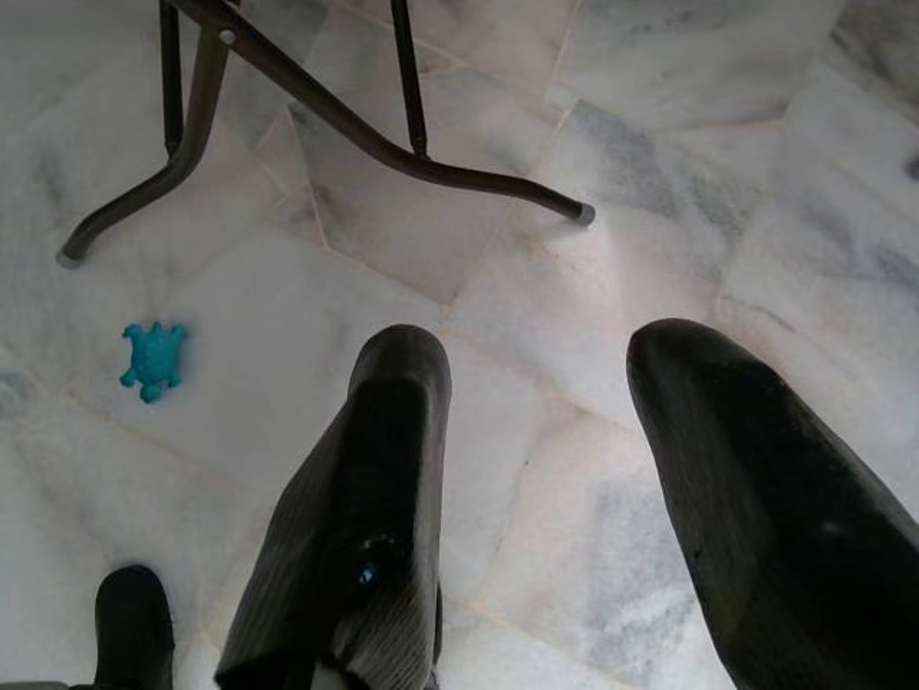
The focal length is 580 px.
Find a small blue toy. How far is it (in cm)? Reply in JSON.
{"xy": [154, 358], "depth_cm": 64.8}
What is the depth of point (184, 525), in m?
0.632
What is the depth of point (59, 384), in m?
0.662
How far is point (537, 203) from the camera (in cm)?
67.0
